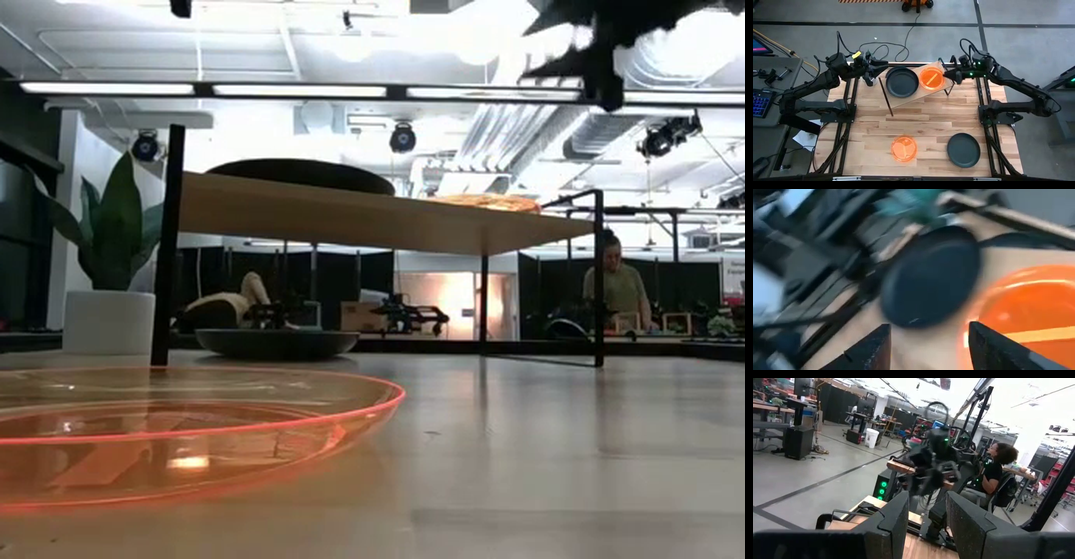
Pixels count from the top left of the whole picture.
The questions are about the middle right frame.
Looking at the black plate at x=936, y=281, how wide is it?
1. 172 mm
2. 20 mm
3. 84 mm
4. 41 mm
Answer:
1
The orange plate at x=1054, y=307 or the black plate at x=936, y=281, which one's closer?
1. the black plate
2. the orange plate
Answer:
2
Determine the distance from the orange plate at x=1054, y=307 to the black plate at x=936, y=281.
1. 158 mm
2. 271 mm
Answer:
1
